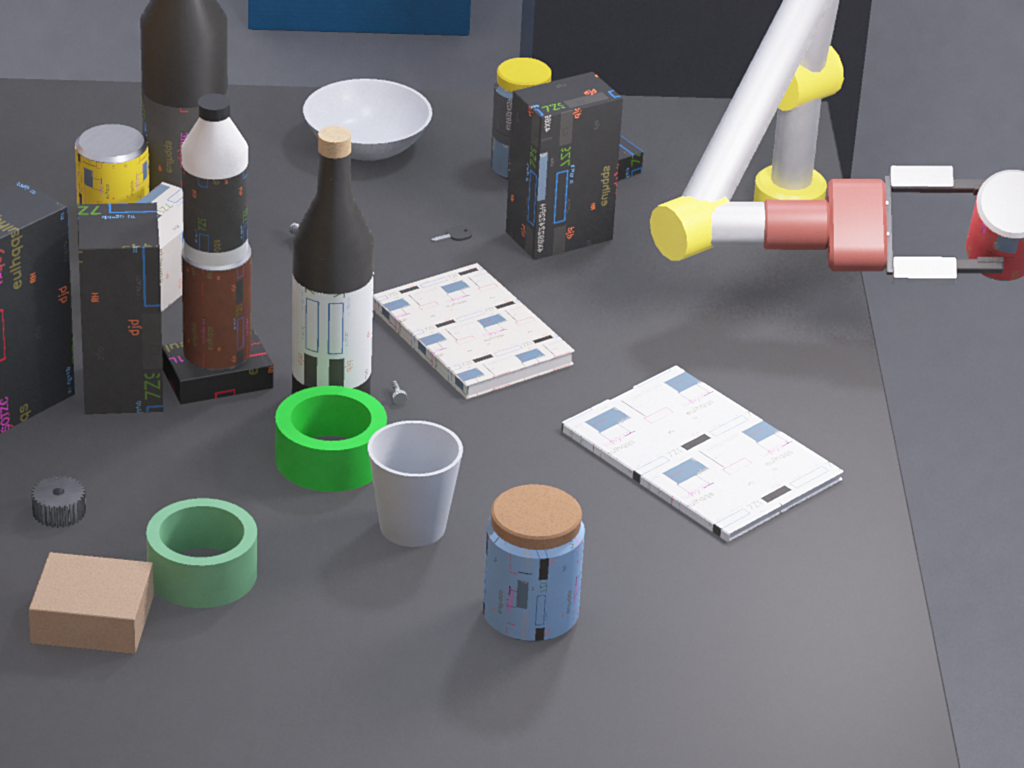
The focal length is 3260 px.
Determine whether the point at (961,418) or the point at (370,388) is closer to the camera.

point at (370,388)

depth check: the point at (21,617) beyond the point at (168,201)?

no

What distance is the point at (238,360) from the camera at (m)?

3.15

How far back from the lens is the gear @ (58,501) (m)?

2.97

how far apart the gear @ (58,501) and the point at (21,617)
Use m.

0.14

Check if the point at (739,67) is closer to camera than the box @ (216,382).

no

